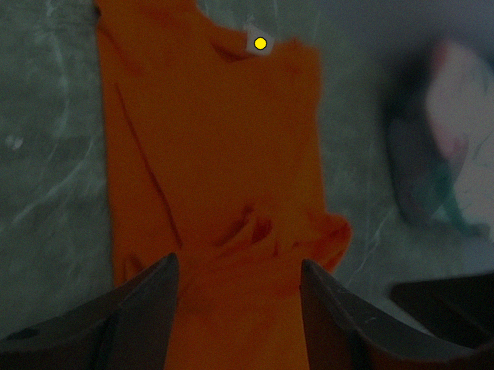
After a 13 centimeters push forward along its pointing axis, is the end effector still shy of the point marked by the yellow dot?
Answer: Yes
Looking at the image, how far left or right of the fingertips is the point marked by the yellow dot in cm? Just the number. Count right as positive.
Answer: +0.8
